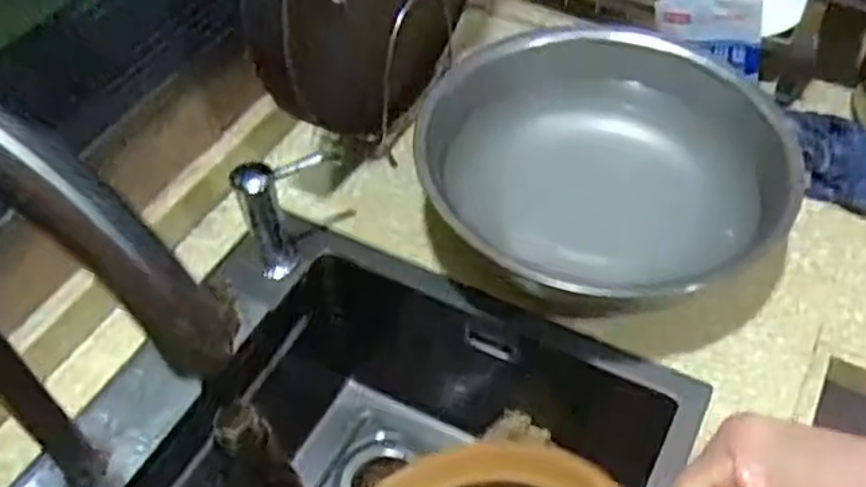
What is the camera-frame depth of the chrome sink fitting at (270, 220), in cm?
71.6
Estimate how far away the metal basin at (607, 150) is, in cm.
77.8
